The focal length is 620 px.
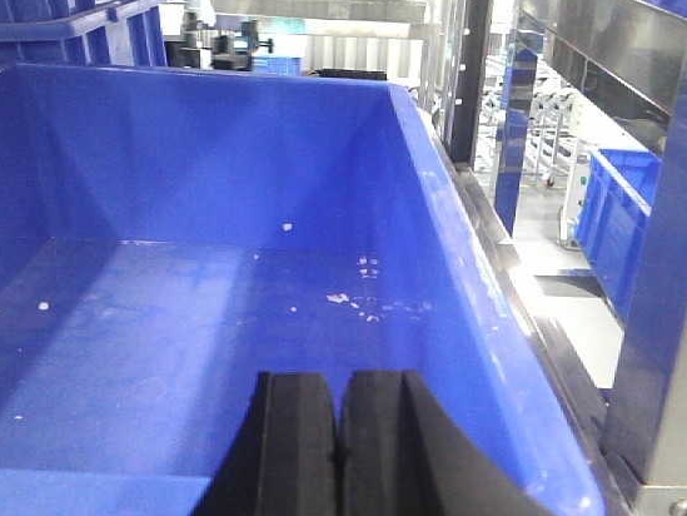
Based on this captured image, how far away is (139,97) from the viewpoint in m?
0.534

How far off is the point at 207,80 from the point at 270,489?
0.496m

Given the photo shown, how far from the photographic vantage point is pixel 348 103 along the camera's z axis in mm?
538

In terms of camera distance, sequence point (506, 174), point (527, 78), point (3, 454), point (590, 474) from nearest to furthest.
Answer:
1. point (590, 474)
2. point (3, 454)
3. point (527, 78)
4. point (506, 174)

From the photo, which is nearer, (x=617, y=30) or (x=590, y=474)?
(x=590, y=474)

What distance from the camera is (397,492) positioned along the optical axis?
82 millimetres

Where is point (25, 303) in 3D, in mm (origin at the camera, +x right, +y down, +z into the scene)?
(-250, 36, 490)

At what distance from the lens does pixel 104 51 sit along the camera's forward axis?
2.044 ft

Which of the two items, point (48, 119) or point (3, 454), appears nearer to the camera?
point (3, 454)

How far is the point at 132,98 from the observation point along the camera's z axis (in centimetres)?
53.4

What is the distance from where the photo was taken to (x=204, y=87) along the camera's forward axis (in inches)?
20.88

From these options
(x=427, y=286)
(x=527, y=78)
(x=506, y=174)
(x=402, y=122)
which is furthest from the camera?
(x=506, y=174)

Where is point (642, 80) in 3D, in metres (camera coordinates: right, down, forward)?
(0.253, -0.150, 0.531)

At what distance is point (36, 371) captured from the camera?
42.2 centimetres

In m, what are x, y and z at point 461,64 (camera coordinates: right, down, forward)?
(0.167, -0.276, 0.883)

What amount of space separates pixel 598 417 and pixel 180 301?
12.74 inches

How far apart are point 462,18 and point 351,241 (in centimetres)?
45.0

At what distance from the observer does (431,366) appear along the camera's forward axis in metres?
0.279

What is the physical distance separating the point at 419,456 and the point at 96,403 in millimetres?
364

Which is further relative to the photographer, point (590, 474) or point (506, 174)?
point (506, 174)

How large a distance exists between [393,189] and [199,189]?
21.3 centimetres

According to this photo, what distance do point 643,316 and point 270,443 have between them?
0.927ft

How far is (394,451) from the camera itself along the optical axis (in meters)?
0.090
